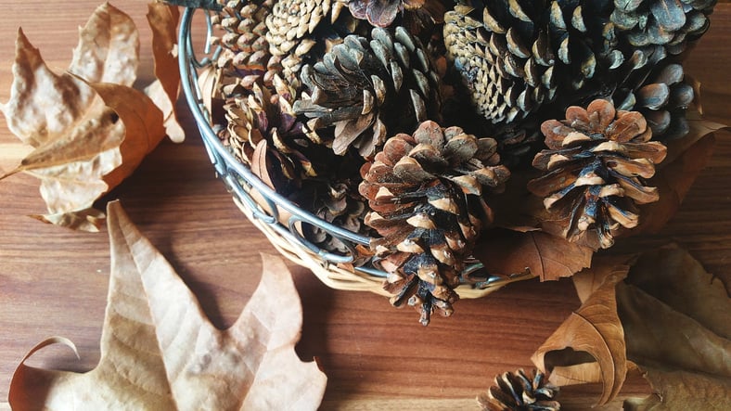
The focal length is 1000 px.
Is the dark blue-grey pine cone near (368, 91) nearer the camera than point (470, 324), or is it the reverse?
the dark blue-grey pine cone near (368, 91)
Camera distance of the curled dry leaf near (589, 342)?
48.5 cm
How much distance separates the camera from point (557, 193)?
43.0 cm
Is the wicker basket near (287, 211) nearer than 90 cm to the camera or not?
yes
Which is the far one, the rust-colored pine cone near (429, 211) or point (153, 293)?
point (153, 293)
